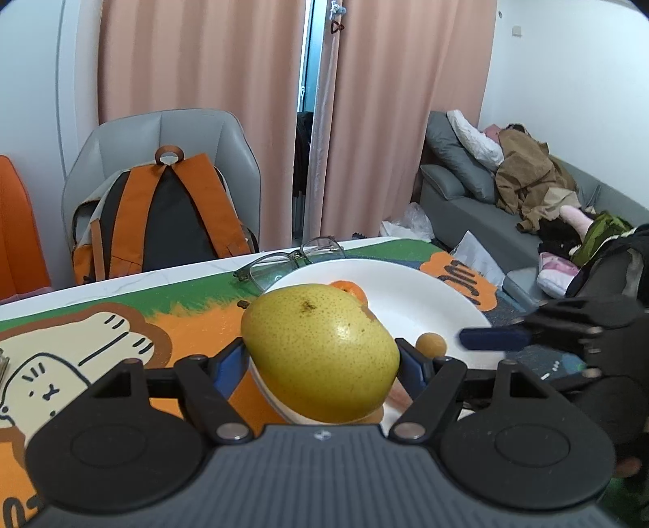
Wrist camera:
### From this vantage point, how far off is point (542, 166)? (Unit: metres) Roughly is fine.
It's about 1.47 m away.

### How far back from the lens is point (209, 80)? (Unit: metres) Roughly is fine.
1.03 m or so.

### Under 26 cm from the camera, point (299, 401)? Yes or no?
yes

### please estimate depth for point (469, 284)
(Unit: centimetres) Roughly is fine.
About 36 cm from the camera.

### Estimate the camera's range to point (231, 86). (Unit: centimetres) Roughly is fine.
It's about 110 cm away.

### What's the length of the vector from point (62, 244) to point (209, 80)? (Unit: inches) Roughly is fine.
They're about 35 in apart.

